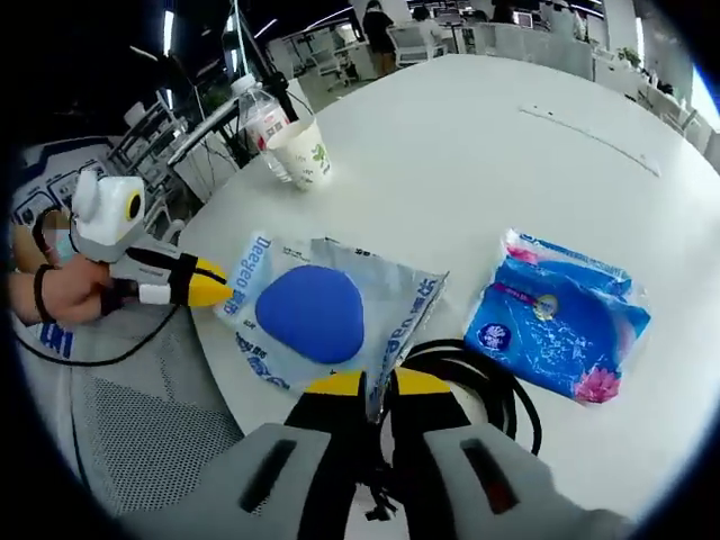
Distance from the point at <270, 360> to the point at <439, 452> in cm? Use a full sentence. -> The straight-line distance between the point at <439, 452> and the point at <270, 360> is 16.7 cm.
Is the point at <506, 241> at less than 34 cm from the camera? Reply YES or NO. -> YES
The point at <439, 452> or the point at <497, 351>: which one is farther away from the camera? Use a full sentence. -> As for the point at <439, 452> and the point at <497, 351>, the farther away is the point at <497, 351>.
